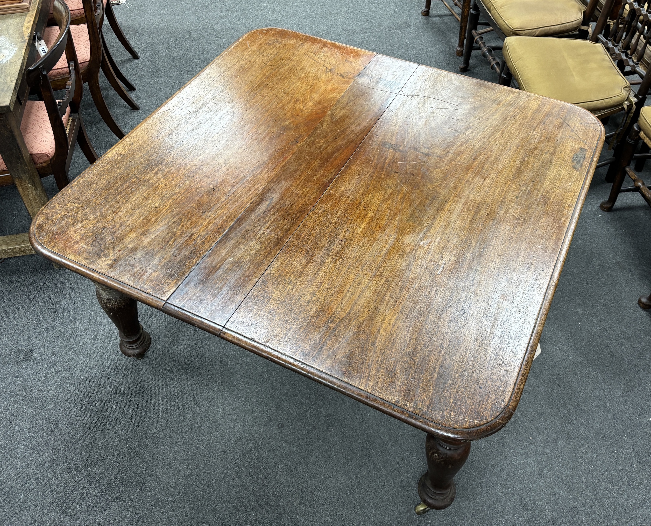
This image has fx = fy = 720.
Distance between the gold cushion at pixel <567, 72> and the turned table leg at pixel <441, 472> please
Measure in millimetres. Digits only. 1435
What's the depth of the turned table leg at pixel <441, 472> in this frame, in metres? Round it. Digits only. 1.67
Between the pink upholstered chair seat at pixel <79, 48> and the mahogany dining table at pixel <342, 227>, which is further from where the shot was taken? pink upholstered chair seat
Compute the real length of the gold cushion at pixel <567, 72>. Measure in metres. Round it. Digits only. 0.44
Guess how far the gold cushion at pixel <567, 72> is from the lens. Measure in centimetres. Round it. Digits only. 239
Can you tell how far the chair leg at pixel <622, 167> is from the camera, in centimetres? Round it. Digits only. 238
